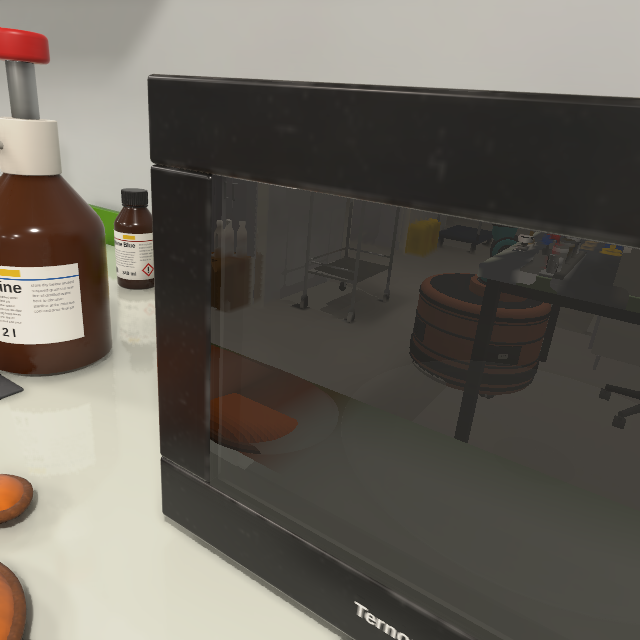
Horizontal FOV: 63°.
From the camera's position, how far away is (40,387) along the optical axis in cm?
52.2

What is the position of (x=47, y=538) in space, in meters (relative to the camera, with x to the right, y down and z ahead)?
(-0.181, 0.145, 0.346)

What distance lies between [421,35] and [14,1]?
89.1 cm

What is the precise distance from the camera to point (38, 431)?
454 millimetres

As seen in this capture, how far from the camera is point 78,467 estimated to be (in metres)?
0.41

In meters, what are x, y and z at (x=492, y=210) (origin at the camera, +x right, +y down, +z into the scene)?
(0.060, -0.038, 0.181)

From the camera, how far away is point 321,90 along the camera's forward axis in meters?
0.21

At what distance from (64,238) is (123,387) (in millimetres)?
158

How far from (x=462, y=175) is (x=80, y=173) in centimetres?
106.5

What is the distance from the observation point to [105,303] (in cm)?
57.2

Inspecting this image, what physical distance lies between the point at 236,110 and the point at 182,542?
0.28 metres

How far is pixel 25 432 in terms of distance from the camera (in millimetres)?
451

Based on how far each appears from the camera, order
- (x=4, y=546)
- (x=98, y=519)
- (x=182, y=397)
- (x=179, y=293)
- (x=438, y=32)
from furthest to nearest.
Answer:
1. (x=438, y=32)
2. (x=98, y=519)
3. (x=4, y=546)
4. (x=182, y=397)
5. (x=179, y=293)

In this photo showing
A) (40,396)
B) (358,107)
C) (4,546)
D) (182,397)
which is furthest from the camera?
(40,396)

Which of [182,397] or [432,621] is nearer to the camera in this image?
[432,621]

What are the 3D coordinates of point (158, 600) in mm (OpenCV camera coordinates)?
(-96, 167, 309)

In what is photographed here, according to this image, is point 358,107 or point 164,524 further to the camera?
point 164,524

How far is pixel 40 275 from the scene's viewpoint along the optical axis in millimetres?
500

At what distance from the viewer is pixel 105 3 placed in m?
0.90

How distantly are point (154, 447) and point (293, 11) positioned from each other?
1.976 feet

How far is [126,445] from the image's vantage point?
44.6 cm

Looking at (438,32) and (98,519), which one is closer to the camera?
(98,519)

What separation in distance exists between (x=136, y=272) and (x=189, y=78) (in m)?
0.60
